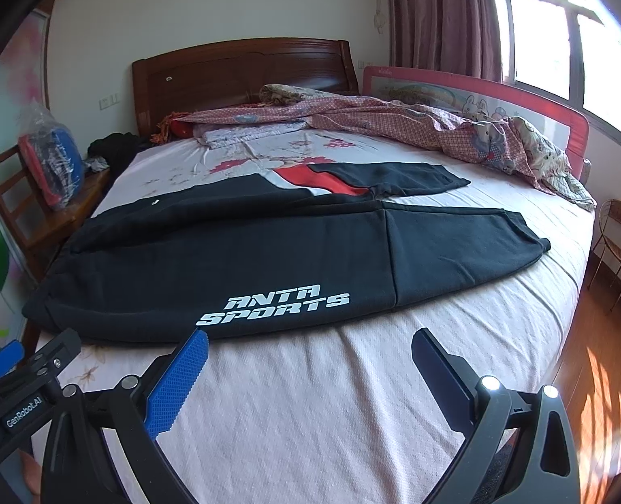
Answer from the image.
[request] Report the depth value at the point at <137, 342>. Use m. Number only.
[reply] 0.185
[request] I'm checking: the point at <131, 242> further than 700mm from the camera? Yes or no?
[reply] No
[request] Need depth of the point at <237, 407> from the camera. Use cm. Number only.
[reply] 15.4
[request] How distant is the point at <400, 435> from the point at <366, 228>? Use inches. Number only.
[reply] 9.7
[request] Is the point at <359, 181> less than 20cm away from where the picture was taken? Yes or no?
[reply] No
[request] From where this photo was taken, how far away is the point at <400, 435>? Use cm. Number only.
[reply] 13.3
